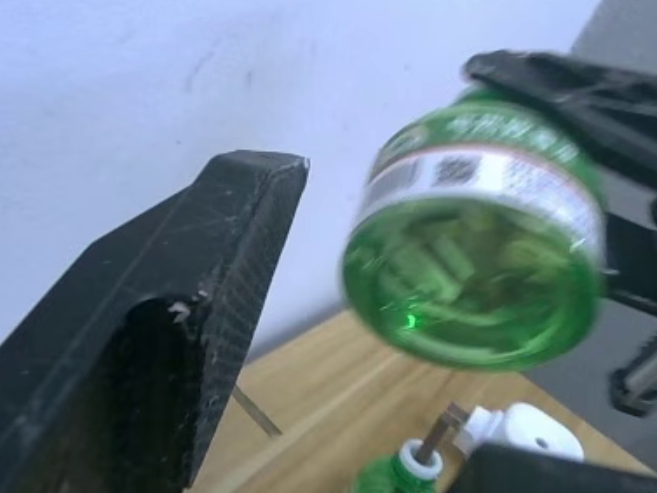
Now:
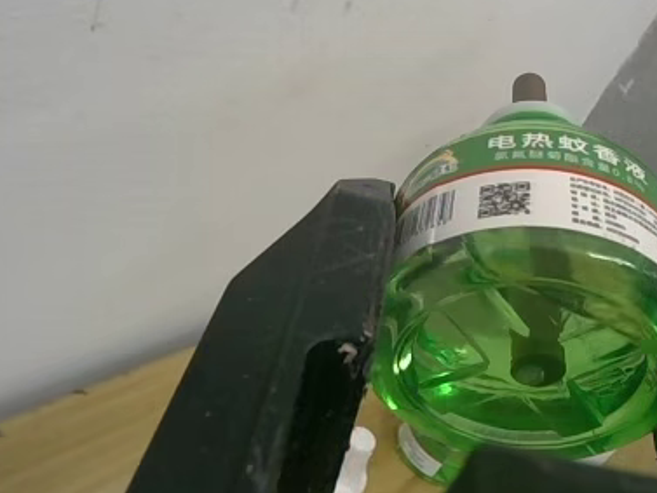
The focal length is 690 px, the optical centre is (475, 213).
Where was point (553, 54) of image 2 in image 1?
hidden
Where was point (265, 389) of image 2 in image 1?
on the gripper
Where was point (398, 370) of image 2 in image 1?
on the gripper
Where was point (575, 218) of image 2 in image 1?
moved
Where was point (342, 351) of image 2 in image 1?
on the gripper
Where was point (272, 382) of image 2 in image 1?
on the gripper
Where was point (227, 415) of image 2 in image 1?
on the gripper
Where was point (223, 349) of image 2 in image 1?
on the gripper
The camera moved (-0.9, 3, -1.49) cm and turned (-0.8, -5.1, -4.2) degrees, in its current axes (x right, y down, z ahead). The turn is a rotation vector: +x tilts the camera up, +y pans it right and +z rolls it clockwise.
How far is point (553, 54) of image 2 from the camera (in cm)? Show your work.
Same point in image 1: hidden, so can't triangulate
Depth by eye ≈ 59.1 cm
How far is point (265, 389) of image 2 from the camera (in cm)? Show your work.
Same point in image 1: it moves with the camera, so can't triangulate
Depth by eye ≈ 6.1 cm
